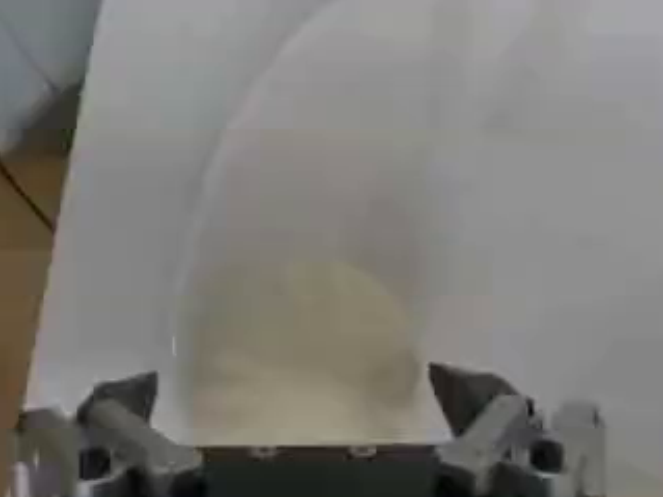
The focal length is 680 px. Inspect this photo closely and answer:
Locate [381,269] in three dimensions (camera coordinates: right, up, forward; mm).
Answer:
(18, -8, 259)

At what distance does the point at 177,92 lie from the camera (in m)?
0.26

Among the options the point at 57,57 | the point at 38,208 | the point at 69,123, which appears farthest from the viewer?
the point at 38,208

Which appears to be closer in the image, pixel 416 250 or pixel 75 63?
pixel 416 250

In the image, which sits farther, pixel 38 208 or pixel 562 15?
pixel 38 208

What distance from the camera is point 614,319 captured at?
0.885 ft

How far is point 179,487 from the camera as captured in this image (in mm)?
123

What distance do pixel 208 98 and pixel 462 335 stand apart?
13.3 cm

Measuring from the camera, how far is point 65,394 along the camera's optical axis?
0.25 meters

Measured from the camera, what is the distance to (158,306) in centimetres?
25.8

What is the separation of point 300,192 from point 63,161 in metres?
0.81

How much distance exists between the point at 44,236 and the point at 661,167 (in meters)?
0.88

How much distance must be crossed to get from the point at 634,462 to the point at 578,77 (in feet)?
0.48

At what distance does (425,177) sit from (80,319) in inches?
5.62

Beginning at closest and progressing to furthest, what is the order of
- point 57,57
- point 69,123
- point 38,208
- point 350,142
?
1. point 350,142
2. point 57,57
3. point 69,123
4. point 38,208

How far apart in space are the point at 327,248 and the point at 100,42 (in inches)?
4.80

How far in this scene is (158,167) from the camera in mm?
259

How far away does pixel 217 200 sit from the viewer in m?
0.24

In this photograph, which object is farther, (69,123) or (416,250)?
(69,123)

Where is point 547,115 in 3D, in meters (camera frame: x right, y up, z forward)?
(0.081, 0.051, 0.265)

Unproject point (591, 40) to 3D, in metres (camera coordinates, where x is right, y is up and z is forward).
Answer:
(0.097, 0.078, 0.262)

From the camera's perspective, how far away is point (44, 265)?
37.61 inches

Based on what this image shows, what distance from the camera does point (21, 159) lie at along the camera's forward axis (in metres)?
0.95
